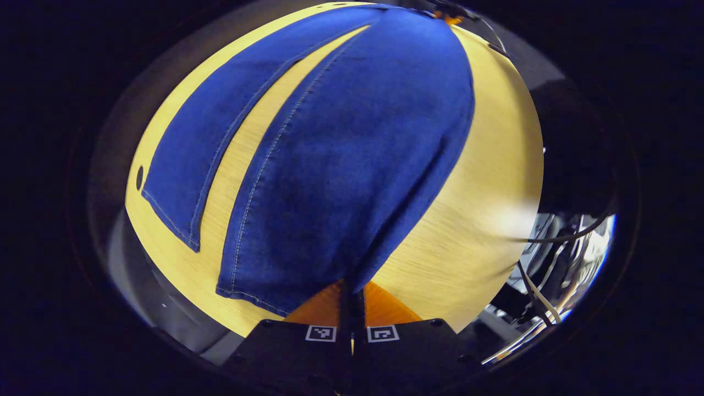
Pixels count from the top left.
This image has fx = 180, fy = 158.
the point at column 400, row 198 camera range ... 13 centimeters
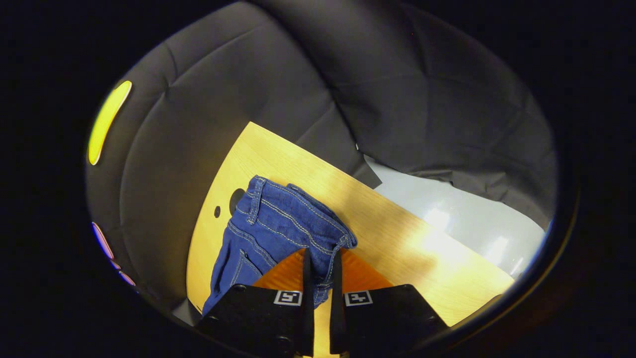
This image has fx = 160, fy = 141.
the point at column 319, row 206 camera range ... 15 centimeters
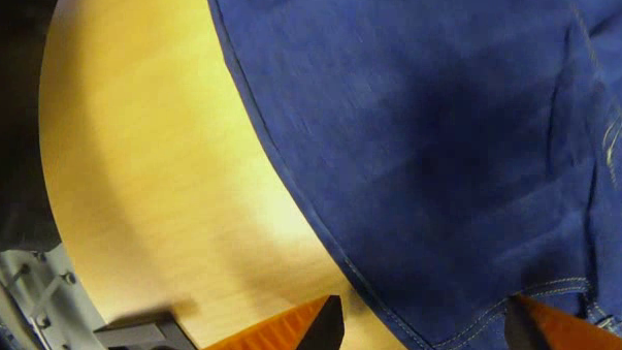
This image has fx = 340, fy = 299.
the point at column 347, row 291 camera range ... 15 centimeters
